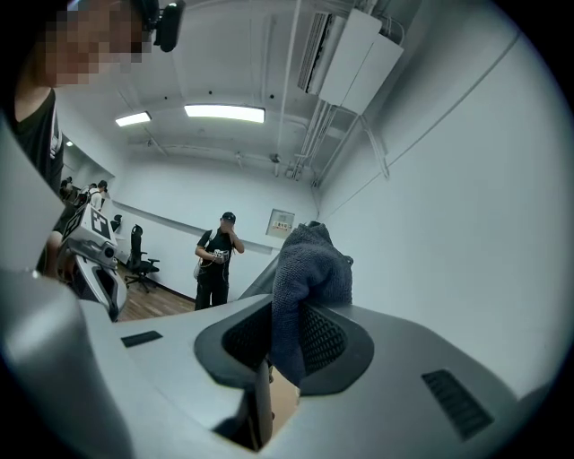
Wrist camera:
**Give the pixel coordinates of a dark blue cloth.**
<308, 273>

